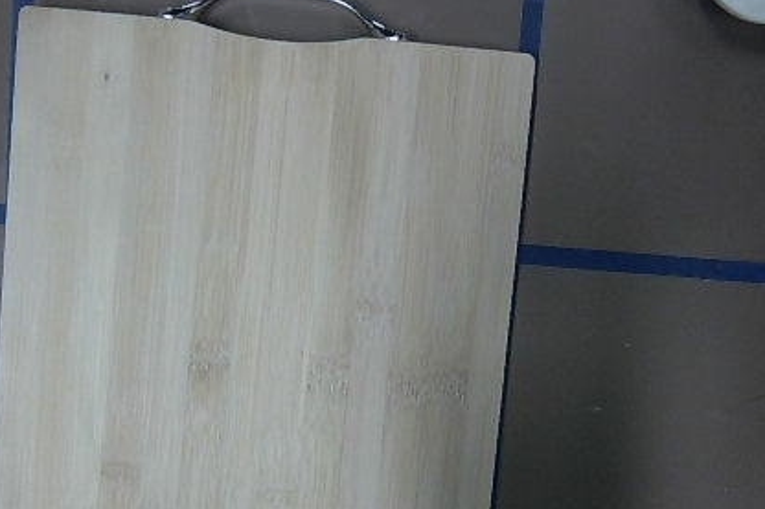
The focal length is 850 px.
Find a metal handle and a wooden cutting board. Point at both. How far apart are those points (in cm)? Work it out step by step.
Metal handle: at (197, 8), depth ~ 39.8 cm
Wooden cutting board: at (258, 261), depth ~ 40.1 cm
Offset in the image plane ~ 12.2 cm
Depth offset = 40.1 - 39.8 = 0.3 cm
Straight-line distance = sqrt(offset in the image plane**2 + depth offset**2) = sqrt(12.2**2 + 0.3**2) = 12.2 cm
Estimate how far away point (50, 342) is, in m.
0.404
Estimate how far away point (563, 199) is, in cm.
40.6
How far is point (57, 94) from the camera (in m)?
0.395
